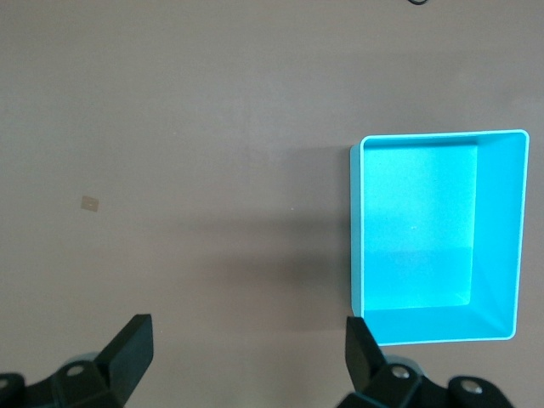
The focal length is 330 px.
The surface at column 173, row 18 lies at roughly fifty-three centimetres from the camera.
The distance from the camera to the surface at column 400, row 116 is fifty-five centimetres.
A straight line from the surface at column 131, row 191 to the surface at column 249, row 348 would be thirty-six centimetres long.
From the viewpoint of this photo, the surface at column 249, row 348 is sixty-one centimetres away.
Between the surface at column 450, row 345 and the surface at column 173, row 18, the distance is seventy-six centimetres.
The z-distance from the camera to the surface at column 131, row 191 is fifty-seven centimetres.
